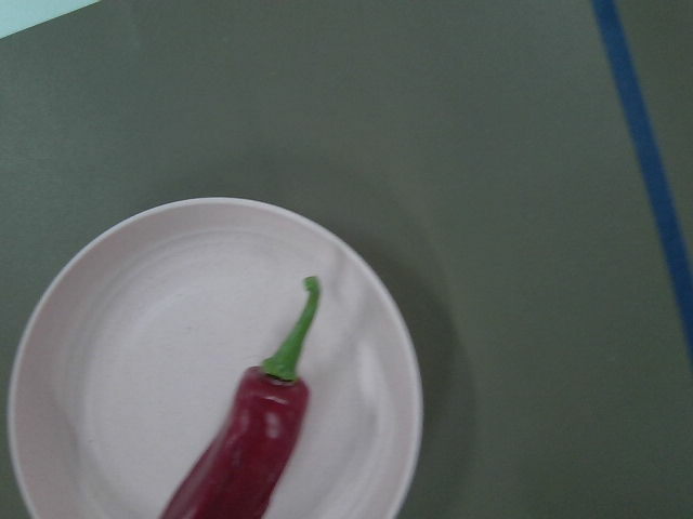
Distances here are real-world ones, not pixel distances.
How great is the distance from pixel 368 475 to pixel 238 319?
0.098 metres

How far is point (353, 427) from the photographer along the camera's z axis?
0.244 m

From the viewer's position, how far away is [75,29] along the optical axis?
0.272m

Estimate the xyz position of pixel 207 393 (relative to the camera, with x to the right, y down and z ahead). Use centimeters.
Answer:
(-7.0, 6.6, 25.3)

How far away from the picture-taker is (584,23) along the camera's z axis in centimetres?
24.2

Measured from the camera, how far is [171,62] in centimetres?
26.5

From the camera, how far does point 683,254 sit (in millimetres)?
233

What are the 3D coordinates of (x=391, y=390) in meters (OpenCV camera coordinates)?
(0.021, 0.061, 0.236)

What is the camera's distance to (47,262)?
0.270 meters

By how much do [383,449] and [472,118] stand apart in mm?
165

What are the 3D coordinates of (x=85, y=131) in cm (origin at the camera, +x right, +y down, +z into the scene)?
(-14.1, -7.0, 27.0)

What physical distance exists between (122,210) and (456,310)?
0.180 m

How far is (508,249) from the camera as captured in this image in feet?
0.793

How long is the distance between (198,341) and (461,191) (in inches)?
5.92

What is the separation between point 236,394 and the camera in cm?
24.6

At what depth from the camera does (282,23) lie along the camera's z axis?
0.258 meters

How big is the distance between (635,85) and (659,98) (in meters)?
0.013

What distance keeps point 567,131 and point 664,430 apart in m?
0.147
